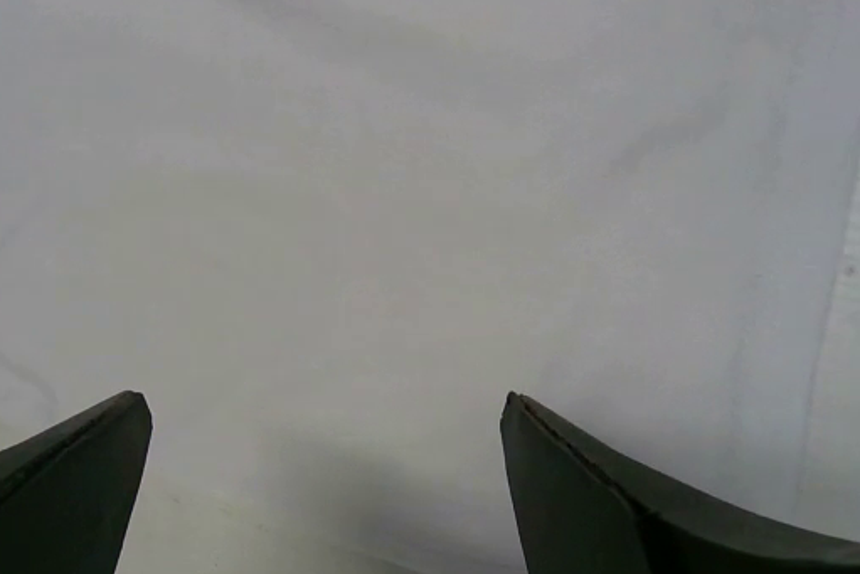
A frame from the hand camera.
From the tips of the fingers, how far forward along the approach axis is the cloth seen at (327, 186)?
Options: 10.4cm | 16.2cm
10.4cm
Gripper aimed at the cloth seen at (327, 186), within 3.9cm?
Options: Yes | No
Yes
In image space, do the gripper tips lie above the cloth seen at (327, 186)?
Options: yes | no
no
